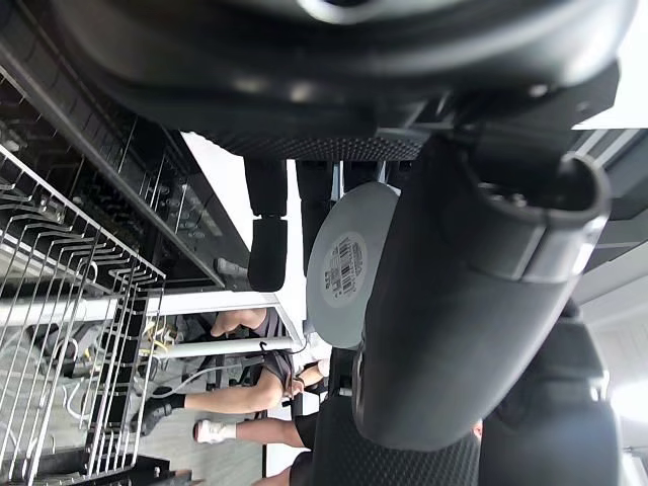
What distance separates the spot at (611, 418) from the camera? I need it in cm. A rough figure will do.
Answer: about 7 cm
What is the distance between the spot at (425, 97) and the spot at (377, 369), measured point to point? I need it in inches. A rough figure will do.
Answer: about 2 in
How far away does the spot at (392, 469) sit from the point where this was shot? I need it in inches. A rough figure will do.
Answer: about 4 in
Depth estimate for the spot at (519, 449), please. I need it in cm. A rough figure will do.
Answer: about 8 cm
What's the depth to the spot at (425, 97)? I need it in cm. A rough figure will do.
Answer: about 4 cm
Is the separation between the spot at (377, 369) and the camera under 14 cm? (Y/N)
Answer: Y
